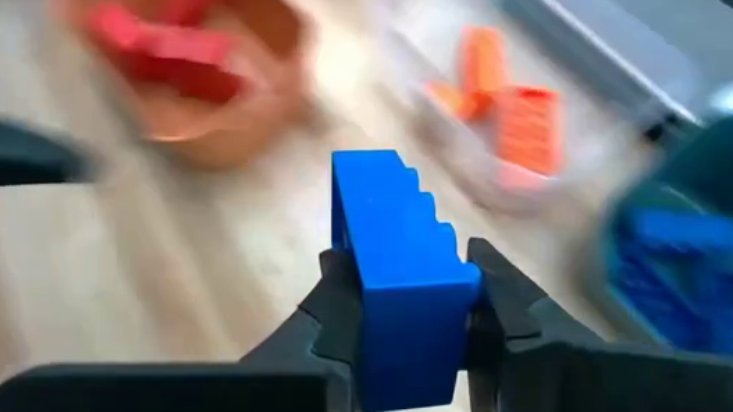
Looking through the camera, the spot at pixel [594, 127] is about 37.8cm away.
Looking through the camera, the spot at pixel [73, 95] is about 40.2cm away.
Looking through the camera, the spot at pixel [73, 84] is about 40.6cm away.
